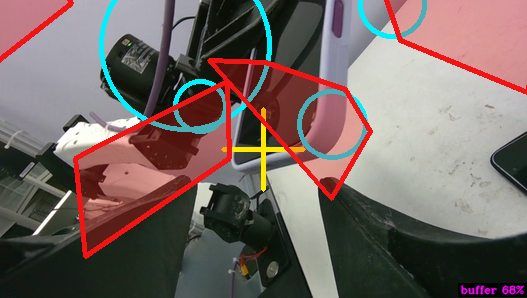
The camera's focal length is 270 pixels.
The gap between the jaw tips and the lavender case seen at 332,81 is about 7.2 centimeters.
